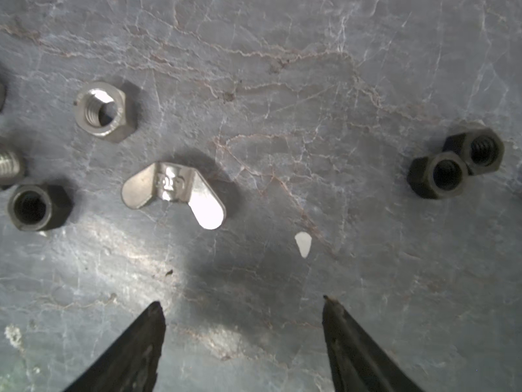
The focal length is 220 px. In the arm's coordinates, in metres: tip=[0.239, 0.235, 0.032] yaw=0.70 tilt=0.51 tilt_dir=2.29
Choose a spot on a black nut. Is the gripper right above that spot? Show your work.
Black nut: at (39, 204)
Going straight down, the gripper lands at: (240, 293)
Error right in the image: about -0.099 m
Error up in the image: about 0.044 m
Image right, in the arm's axes = (cos(yaw), sin(yaw)) = (cos(0.70), sin(0.70)) = (0.765, 0.644)
Image up, in the arm's axes = (-sin(yaw), cos(yaw)) = (-0.644, 0.765)
Move = error right * image right + error up * image up = -0.099 * (0.765, 0.644) + 0.044 * (-0.644, 0.765) = (-0.104, -0.030) m
New position = tip + move = (0.239, 0.235) + (-0.104, -0.030) = (0.135, 0.205) m
Length of the move = sqrt((-0.104)^2 + (-0.030)^2) = 0.108 m
Lined up (within 0.02 m)? 0.108 >= 0.02, so no
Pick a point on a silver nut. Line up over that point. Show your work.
Silver nut: at (104, 109)
Going straight down, the gripper lands at: (240, 293)
Error right in the image: about -0.069 m
Error up in the image: about 0.090 m
Image right, in the arm's axes = (cos(yaw), sin(yaw)) = (cos(0.70), sin(0.70)) = (0.765, 0.644)
Image up, in the arm's axes = (-sin(yaw), cos(yaw)) = (-0.644, 0.765)
Move = error right * image right + error up * image up = -0.069 * (0.765, 0.644) + 0.090 * (-0.644, 0.765) = (-0.111, 0.024) m
New position = tip + move = (0.239, 0.235) + (-0.111, 0.024) = (0.128, 0.259) m
Length of the move = sqrt((-0.111)^2 + 0.024^2) = 0.114 m
Lined up before the move (within 0.02 m)? 0.114 >= 0.02, so no
